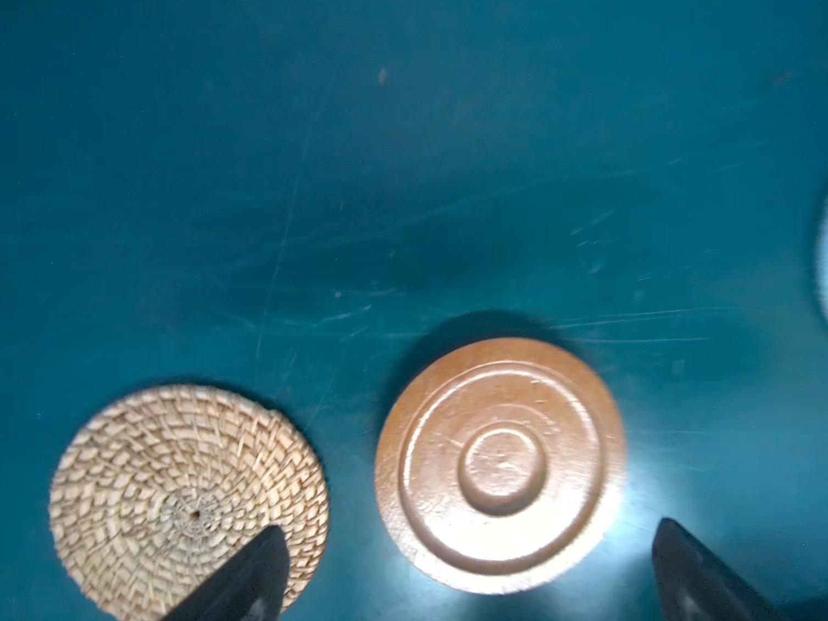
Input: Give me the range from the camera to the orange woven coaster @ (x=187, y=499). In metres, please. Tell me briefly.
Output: The orange woven coaster @ (x=187, y=499) is at a depth of 0.149 metres.
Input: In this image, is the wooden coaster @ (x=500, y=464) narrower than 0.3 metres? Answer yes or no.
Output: Yes
